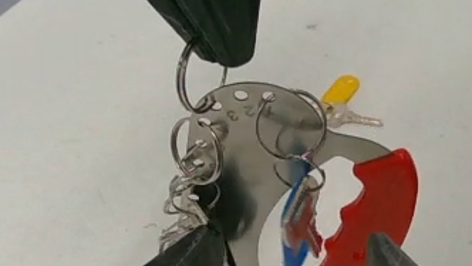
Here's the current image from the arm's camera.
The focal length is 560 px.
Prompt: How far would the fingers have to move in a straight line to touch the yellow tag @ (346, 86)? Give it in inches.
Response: ~14.4 in.

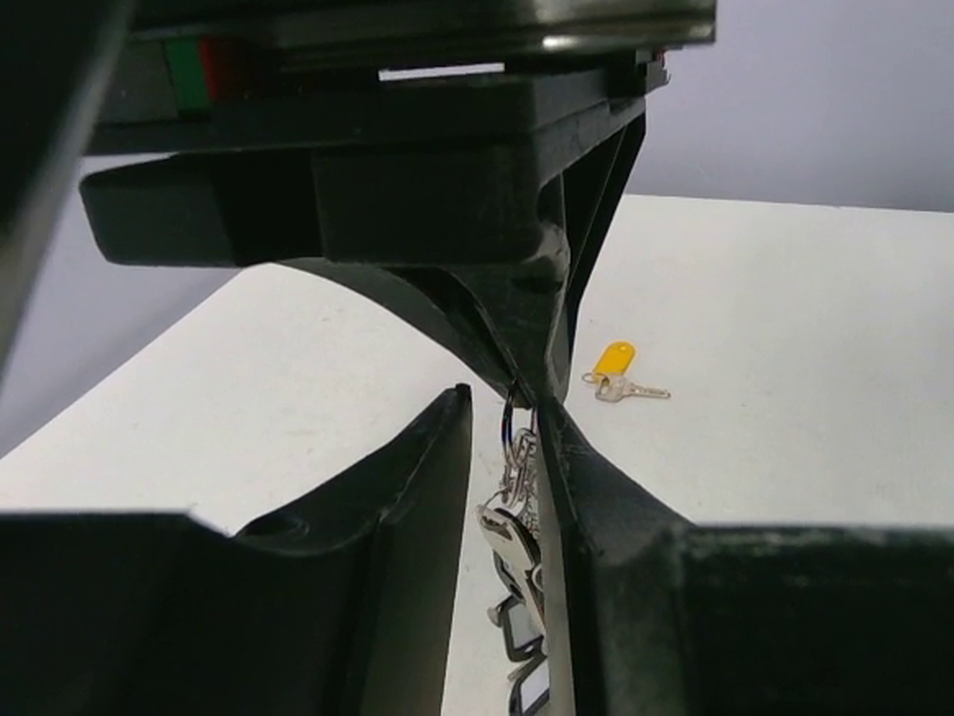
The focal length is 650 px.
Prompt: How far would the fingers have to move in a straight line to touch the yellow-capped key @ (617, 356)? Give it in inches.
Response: ~14.1 in.

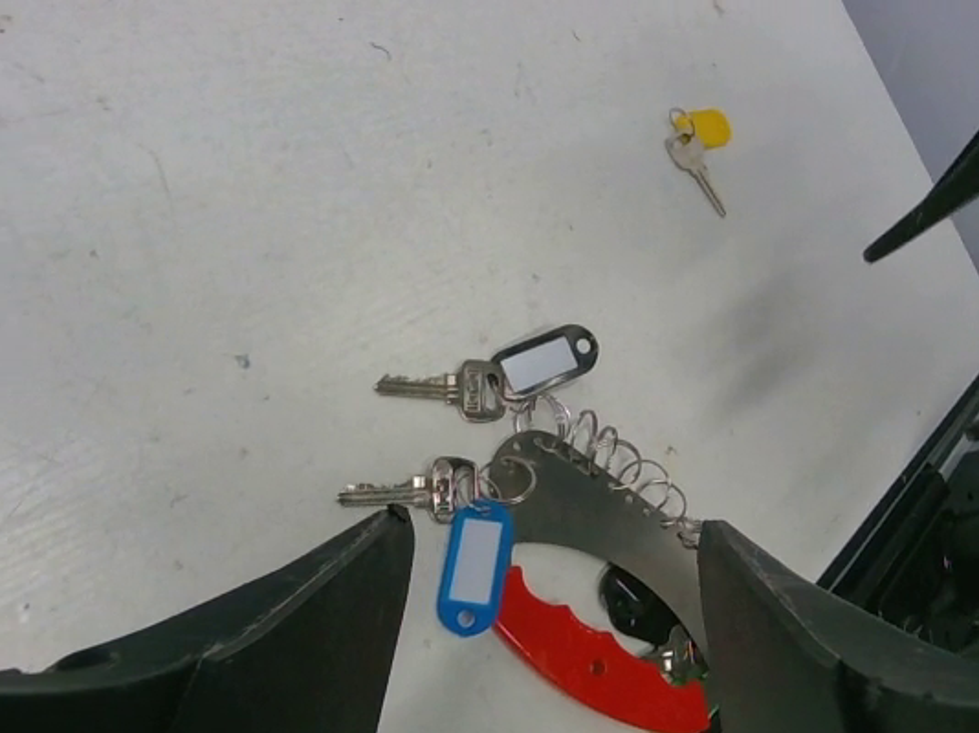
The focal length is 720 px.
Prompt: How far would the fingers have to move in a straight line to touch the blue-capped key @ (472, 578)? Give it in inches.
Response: ~4.7 in.

